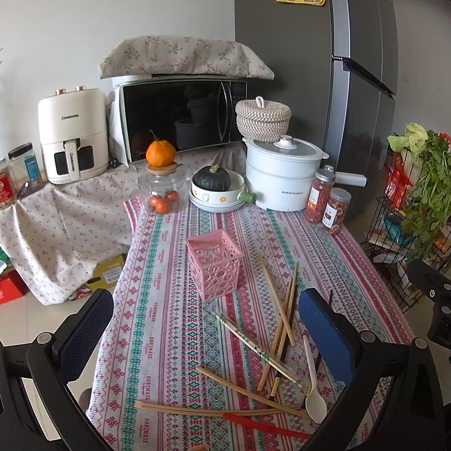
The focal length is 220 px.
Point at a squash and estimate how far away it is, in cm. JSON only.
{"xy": [211, 178], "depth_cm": 59.2}
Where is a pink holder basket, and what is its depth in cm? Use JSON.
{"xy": [219, 275], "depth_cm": 36.5}
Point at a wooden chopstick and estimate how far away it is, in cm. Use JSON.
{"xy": [271, 286], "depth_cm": 40.8}
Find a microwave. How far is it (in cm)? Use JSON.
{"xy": [189, 112], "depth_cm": 65.9}
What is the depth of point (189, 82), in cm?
59.1
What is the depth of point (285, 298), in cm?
38.8
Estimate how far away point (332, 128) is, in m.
0.650
